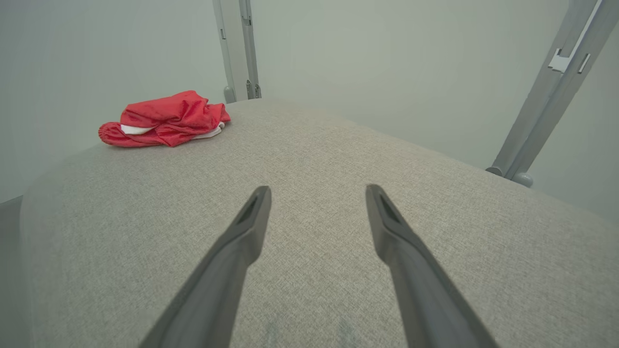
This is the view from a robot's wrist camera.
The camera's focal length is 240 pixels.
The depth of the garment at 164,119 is 350 mm.
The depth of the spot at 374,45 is 650 mm.
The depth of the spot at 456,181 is 293 mm.
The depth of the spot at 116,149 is 373 mm.
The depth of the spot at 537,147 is 497 mm.
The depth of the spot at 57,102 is 665 mm.
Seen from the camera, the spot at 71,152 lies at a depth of 735 mm.
